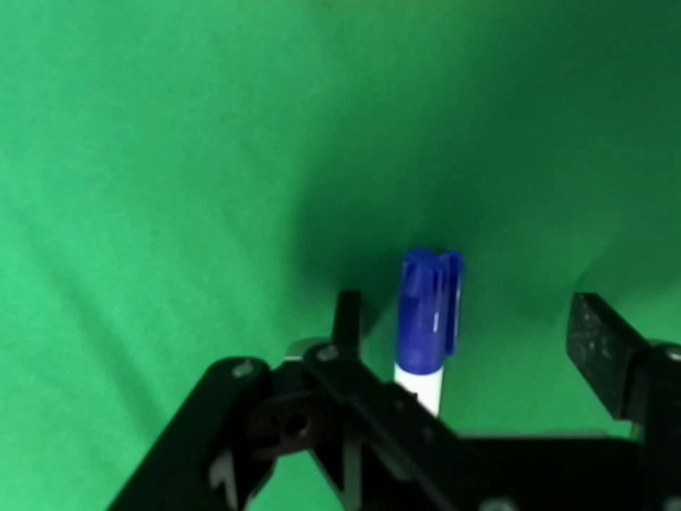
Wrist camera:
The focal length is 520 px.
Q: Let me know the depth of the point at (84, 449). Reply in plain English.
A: That's 19.8 cm.
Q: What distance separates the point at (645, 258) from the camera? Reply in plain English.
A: It's roughly 15.9 cm from the lens.
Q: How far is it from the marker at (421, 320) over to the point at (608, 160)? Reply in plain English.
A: Around 7.1 cm, point to point.
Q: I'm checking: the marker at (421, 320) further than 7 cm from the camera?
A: yes
